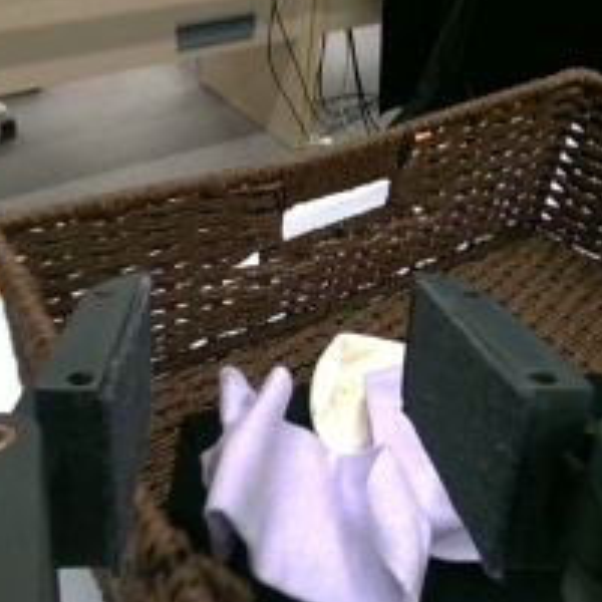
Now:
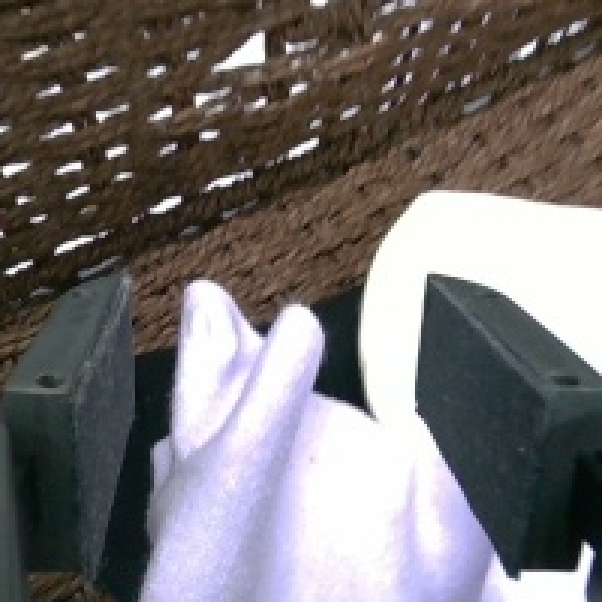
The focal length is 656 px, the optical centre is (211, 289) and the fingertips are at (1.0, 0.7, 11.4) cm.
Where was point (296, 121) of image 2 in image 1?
[273, 299]
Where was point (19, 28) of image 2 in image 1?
[151, 241]
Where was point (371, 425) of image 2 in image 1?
[317, 441]
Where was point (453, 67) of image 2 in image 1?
[359, 277]
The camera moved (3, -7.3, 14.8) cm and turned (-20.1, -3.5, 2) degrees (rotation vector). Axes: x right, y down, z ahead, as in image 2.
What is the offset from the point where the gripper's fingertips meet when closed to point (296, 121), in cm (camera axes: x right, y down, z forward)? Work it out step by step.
Same point in image 1: (273, 299)
Lens distortion: small
Without the rotation = (273, 299) rotated by (20.1, 3.5, -2) degrees = (315, 56)
Parallax in y = 56 − 121 = -65 px
Pixels from centre = 56 − 289 = -233 px
Depth = (focal length × move down − pixels from centre × move ahead) ÷ parallax = (656 × (-7.3) − (-233) × 14.8) ÷ (-65) = (-4788.8 − (-3448.4)) ÷ (-65) = -1340.4 ÷ (-65) = 20.6 cm
Right of the camera = (x − centre x) × depth ÷ focal length = (296 − 211) × 20.6 ÷ 656 = 2.7 cm
Down from the camera = (y − centre y) × depth ÷ focal length = (121 − 289) × 20.6 ÷ 656 = -5.3 cm
Offset = (right, down, depth) − fingertips = (2.7, -5.3, 20.6) − (1.0, 0.7, 11.4) = (1.7, -6.0, 9.2) cm
Is that point where the fingertips would close? no
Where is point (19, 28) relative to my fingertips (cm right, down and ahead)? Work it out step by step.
Same point in image 1: (151, 241)
Lens distortion: small
Without the rotation = (151, 241) rotated by (20.1, 3.5, -2) degrees = (182, -5)
Parallax in x = 182 − 19 = 163 px
Pixels from centre = 182 − 211 = -29 px
Depth = (focal length × move right − pixels from centre × move ahead) ÷ parallax = (656 × 3 − (-29) × 14.8) ÷ 163 = (1968 − (-429.2)) ÷ 163 = 2397.2 ÷ 163 = 14.7 cm
Right of the camera = (x − centre x) × depth ÷ focal length = (19 − 211) × 14.7 ÷ 656 = -4.3 cm
Down from the camera = (y − centre y) × depth ÷ focal length = (28 − 289) × 14.7 ÷ 656 = -5.8 cm
Offset = (right, down, depth) − fingertips = (-4.3, -5.8, 14.7) − (1.0, 0.7, 11.4) = (-5.3, -6.5, 3.3) cm
Is that point where the fingertips would close? no
